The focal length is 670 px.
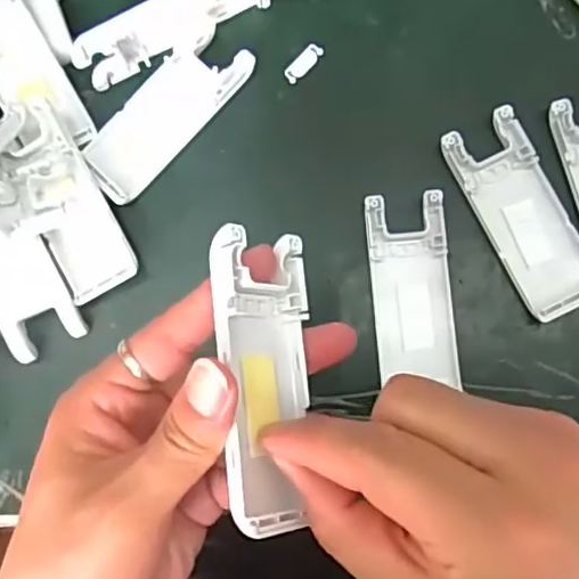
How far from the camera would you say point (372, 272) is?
13.43 inches

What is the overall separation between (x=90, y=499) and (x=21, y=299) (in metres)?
0.158

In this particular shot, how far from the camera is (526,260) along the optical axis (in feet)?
1.114

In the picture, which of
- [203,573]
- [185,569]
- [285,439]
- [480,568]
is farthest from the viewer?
[203,573]

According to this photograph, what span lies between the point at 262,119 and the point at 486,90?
0.116 metres

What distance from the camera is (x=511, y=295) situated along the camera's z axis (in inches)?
13.44

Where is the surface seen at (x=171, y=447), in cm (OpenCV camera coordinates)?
(-3.8, 5.1, 21.6)

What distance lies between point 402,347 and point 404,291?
28 mm

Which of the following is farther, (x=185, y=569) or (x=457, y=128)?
(x=457, y=128)

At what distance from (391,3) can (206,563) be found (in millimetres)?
378

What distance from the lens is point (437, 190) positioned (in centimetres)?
33.7

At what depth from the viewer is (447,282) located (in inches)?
13.36

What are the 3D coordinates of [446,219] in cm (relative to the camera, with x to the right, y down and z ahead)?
(7.9, -3.5, 34.1)

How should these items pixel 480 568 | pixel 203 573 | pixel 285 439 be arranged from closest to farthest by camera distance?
1. pixel 480 568
2. pixel 285 439
3. pixel 203 573

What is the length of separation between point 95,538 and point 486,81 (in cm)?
28.3

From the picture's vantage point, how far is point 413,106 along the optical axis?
0.348 m

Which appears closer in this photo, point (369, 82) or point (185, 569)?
point (185, 569)

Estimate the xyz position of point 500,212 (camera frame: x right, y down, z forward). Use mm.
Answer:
(107, -39, 343)

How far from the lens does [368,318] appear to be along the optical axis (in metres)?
0.339

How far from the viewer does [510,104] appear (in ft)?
1.114

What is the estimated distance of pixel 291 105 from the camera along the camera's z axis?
35.7 cm

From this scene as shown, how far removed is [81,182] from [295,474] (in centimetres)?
20.7

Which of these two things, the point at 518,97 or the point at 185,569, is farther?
the point at 518,97
